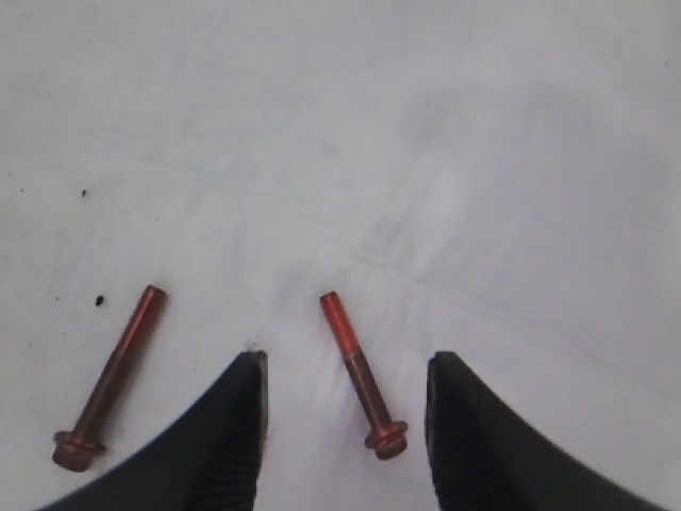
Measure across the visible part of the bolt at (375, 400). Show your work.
Physical size ≈ 6.5 cm
Endpoints: (347, 313), (393, 456)
Size in the image = √((393 - 347)² + (456 - 313)²) = 150 px
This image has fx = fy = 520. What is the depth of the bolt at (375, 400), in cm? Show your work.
Depth = focal length × physical size / size in the image = 520 × 6.5 / 150 = 22.5 cm
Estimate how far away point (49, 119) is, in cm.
22.3
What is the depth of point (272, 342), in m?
0.107
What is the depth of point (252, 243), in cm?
23.7
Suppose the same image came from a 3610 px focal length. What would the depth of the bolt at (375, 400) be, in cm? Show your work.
Depth = focal length × physical size / size in the image = 3610 × 6.5 / 150 = 156.4 cm
